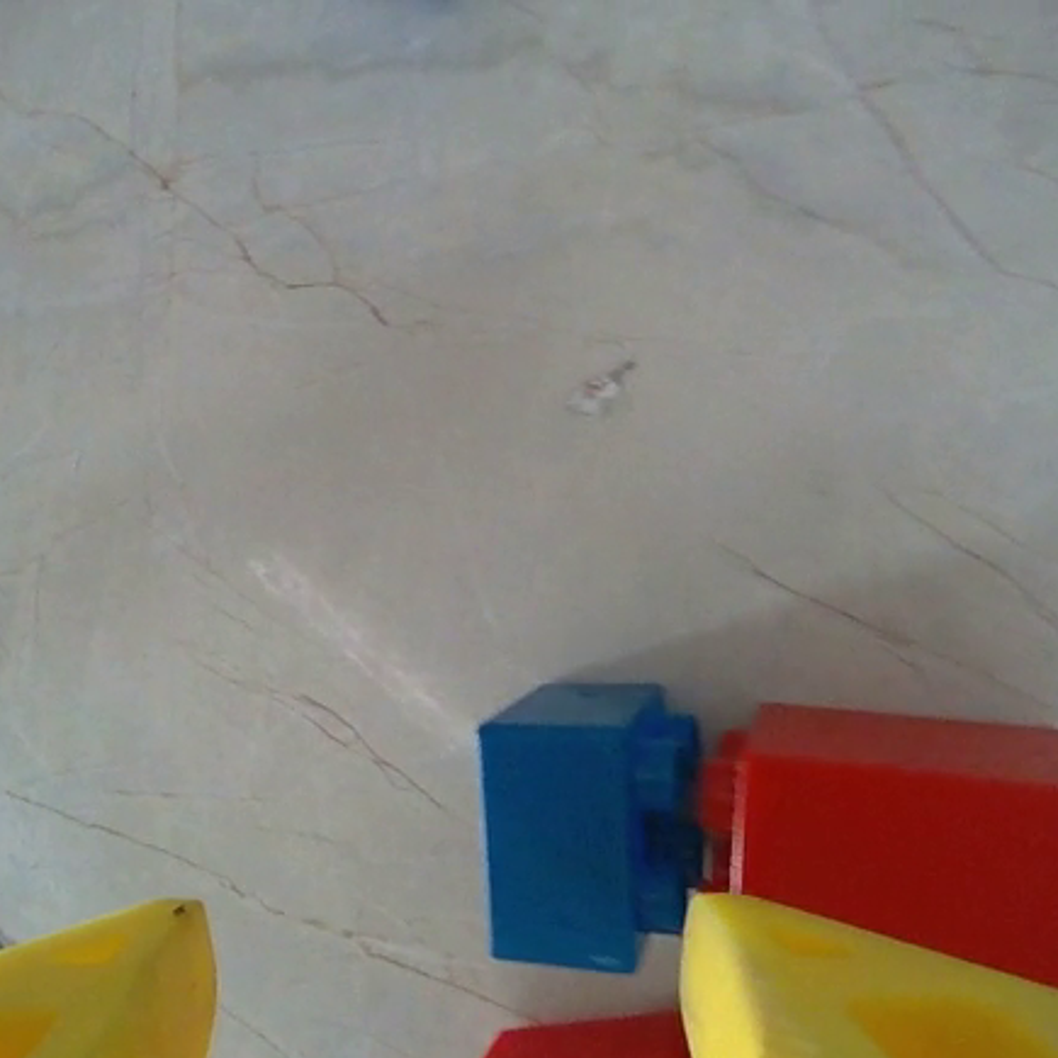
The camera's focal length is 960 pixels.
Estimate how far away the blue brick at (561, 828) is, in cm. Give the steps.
Actual size ≈ 2.7 cm
Endpoints: (485, 828), (696, 828)
Apparent size = 696 - 485 = 211 px
Distance = focal length × actual size / apparent size = 960 × 2.7 / 211 = 12.3 cm
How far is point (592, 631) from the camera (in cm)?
14.8
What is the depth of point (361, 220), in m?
0.16
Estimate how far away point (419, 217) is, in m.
0.15
